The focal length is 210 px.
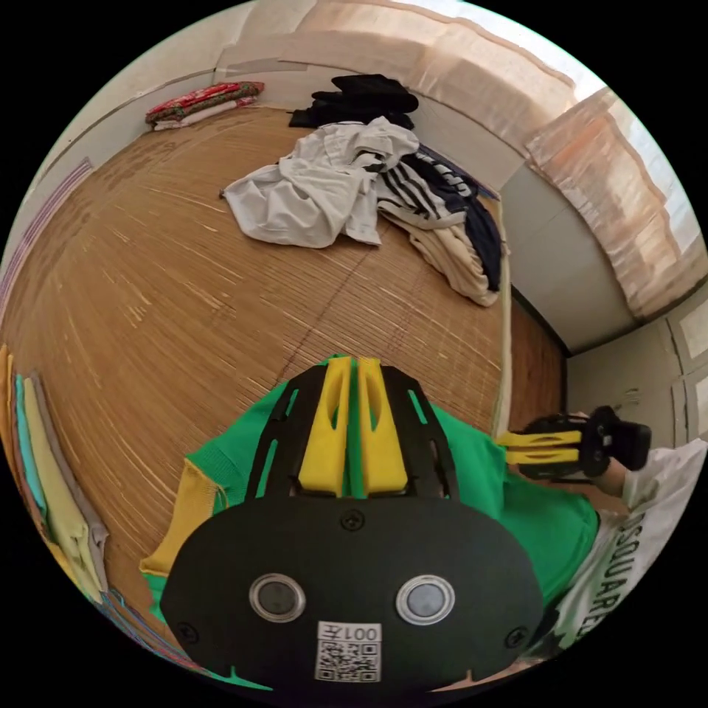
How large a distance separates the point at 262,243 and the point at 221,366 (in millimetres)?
178

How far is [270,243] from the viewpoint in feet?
0.816

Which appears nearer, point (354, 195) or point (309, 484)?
point (309, 484)

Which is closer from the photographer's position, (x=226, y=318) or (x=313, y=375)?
(x=313, y=375)

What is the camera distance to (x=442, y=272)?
318 mm

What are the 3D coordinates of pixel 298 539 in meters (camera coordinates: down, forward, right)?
(0.047, 0.041, -0.016)

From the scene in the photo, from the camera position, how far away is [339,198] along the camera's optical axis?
0.789ft

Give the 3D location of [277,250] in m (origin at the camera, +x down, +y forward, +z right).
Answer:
(-0.148, 0.248, -0.109)

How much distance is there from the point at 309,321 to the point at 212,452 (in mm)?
163

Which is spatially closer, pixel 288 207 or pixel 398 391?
pixel 398 391

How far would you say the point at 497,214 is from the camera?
1.737 feet

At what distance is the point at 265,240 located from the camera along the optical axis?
239mm

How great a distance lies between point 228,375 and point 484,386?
1.068 ft

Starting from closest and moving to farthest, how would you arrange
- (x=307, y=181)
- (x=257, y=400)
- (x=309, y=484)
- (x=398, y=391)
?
(x=309, y=484)
(x=398, y=391)
(x=257, y=400)
(x=307, y=181)

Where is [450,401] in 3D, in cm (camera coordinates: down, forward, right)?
(5.3, 24.3, 11.5)

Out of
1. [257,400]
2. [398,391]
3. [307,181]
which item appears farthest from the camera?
[307,181]

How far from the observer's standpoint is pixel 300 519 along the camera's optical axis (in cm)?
4.5

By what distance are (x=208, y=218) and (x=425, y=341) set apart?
1.272ft

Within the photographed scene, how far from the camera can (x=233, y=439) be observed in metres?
0.149

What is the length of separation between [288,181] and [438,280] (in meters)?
0.289

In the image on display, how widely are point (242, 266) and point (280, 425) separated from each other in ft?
0.781

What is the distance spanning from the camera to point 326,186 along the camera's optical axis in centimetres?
24.0

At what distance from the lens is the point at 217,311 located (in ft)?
0.664
